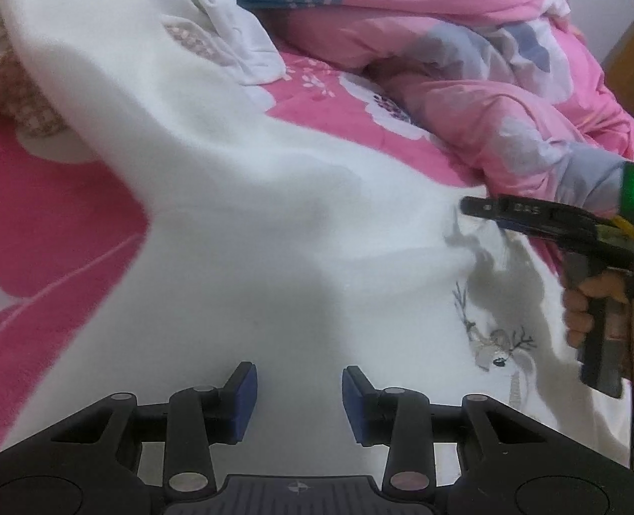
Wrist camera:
[request] Which has the larger depth value, the pink floral bedsheet at (23, 217) or the point at (97, 380)?
[reply] pink floral bedsheet at (23, 217)
[request] What's the camera's distance to the point at (445, 93)? In millimetres, please. A rough figure will do.
[reply] 499
[request] Please determine how far apart the pink floral bedsheet at (23, 217) and the cream knit sweater at (248, 197) are. In millimetres, please. A rough figure will do.
[reply] 132
[request] From this vantage point, how far off is the cream knit sweater at (248, 197)? In millimetres, please. A rough figure will do.
[reply] 216
[request] Am I right that the point at (115, 162) is closer to the camera than the small embroidered deer at (498, 347), or not?
[reply] yes
[request] Compared with the point at (475, 446), is the point at (163, 155) farther from the camera?
[reply] yes
[request] What distance separates the point at (406, 309) from the camera? In millimetres, please. A rough figure will do.
[reply] 224
